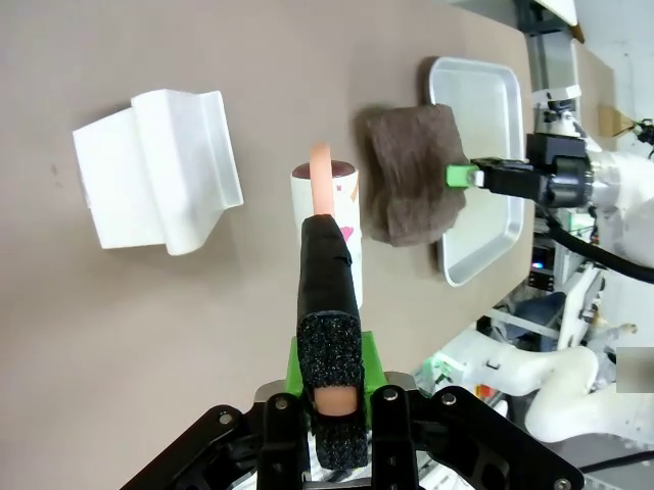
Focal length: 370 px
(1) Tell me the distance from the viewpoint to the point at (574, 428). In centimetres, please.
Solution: 59.2 cm or so.
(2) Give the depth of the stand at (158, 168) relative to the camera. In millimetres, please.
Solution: Maybe 210 mm.
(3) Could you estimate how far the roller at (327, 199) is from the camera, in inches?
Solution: 7.8 in from the camera.
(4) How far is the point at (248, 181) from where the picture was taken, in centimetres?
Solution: Roughly 35.2 cm from the viewpoint.
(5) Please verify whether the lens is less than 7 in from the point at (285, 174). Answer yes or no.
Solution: No
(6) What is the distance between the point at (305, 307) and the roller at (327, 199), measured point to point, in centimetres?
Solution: ~9.7 cm
